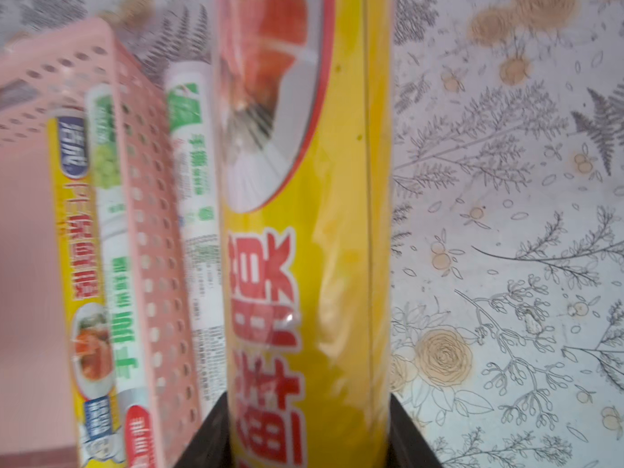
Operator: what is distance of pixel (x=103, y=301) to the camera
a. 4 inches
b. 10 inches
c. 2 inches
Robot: b. 10 inches
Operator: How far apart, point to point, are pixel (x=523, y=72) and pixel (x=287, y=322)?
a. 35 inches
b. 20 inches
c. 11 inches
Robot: c. 11 inches
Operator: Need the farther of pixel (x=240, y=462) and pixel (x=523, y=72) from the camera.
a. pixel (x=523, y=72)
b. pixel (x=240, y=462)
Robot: a. pixel (x=523, y=72)
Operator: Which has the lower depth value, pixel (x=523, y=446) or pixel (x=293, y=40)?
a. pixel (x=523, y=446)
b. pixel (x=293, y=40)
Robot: b. pixel (x=293, y=40)
